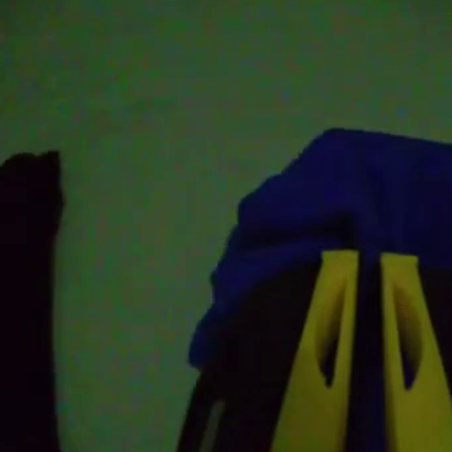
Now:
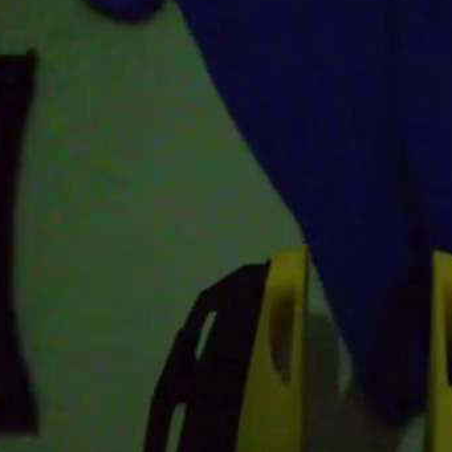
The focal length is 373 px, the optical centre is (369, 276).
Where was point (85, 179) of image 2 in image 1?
[142, 332]
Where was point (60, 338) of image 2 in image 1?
out of view
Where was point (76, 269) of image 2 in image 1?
[143, 434]
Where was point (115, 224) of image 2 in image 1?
[186, 389]
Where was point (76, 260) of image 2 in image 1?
[142, 424]
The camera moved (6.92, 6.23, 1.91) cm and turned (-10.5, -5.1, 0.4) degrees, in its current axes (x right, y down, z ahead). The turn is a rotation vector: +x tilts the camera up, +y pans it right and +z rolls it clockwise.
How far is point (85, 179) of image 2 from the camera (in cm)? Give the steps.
Same point in image 1: (142, 332)
Lens distortion: too large to triangulate
Depth by eye ≈ 20.6 cm
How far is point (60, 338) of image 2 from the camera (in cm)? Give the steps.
Same point in image 1: out of view, so can't triangulate
Depth by eye ≈ 18.5 cm
